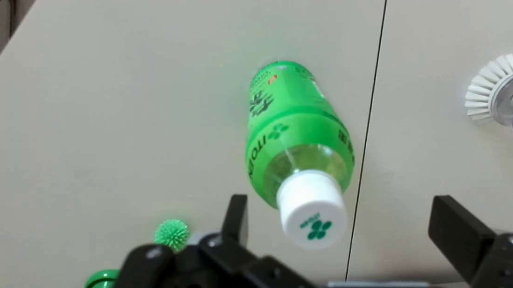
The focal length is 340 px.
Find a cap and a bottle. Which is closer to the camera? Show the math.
Cap: pixel (311, 208), depth ≈ 14.6 cm
Bottle: pixel (299, 157), depth ≈ 17.0 cm
Comparison: 14.6 < 17.0
Closer to the camera: cap
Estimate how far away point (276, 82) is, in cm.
25.4
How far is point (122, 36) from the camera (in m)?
0.307
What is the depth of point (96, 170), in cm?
36.6
